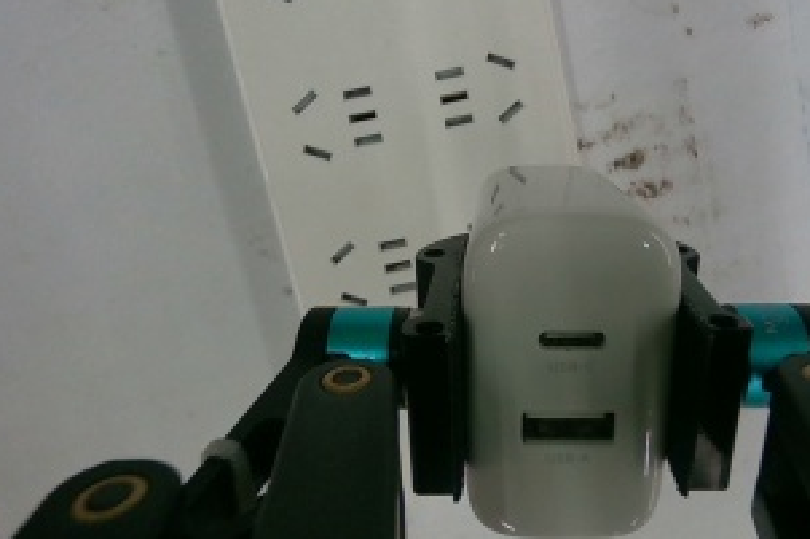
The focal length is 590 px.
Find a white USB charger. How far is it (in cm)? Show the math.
Pixel: (569, 357)
Endpoints: (468, 352), (669, 352)
Apparent size = 669 - 468 = 201 px
Physical size ≈ 2.9 cm
Depth = focal length · physical size / apparent size = 590 · 2.9 / 201 = 8.5 cm
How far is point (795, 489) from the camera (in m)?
0.067
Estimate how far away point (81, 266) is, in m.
0.188
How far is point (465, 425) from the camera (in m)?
0.087
